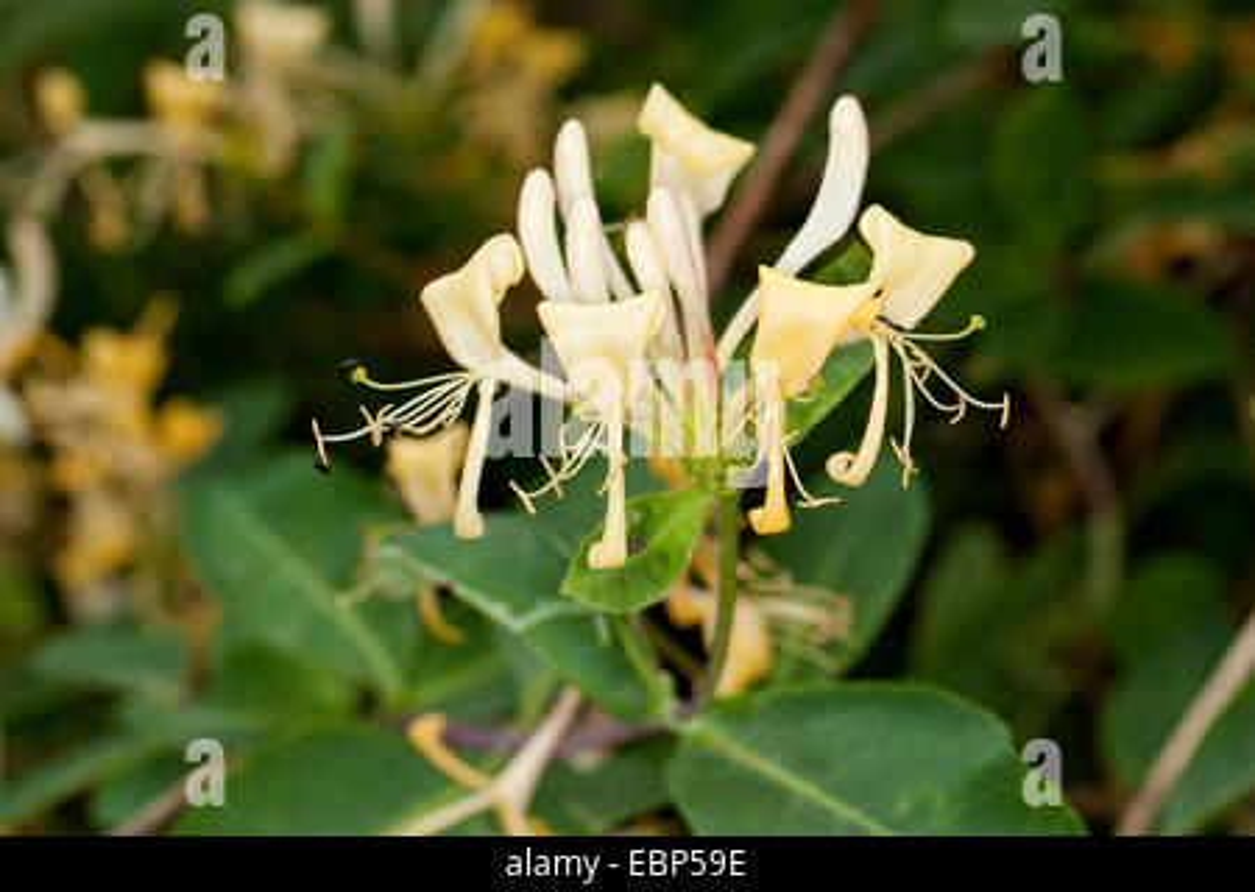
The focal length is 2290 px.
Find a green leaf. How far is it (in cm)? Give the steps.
Position in the image: (852, 767)
Endpoints: (673, 762), (1080, 823)
Size in pixels = sqrt((1080 - 673)^2 + (823 - 762)^2) = 412 px
Physical size: about 3.6 cm
Distance from the camera = focal length * physical size / size in pixels = 2290 * 3.6 / 412 = 20.0 cm
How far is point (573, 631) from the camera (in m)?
0.206
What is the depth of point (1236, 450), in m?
0.293
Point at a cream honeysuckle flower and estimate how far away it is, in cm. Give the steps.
Position in the image: (453, 391)
Endpoints: (455, 533), (508, 235)
Size in pixels = sqrt((508 - 455)^2 + (533 - 235)^2) = 303 px
Physical size: about 2.4 cm
Distance from the camera = focal length * physical size / size in pixels = 2290 * 2.4 / 303 = 18.1 cm
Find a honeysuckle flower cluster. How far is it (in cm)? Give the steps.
Position in the image: (670, 324)
Endpoints: (347, 374), (971, 257)
Size in pixels = sqrt((971 - 347)^2 + (374 - 257)^2) = 635 px
Physical size: about 5.0 cm
Distance from the camera = focal length * physical size / size in pixels = 2290 * 5.0 / 635 = 18.0 cm
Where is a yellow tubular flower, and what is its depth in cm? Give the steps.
Position in the image: (475, 349)
Endpoints: (467, 536), (492, 238)
Size in pixels = sqrt((492 - 467)^2 + (536 - 238)^2) = 299 px
Physical size: about 2.3 cm
Distance from the camera = focal length * physical size / size in pixels = 2290 * 2.3 / 299 = 17.6 cm
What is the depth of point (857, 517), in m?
0.237
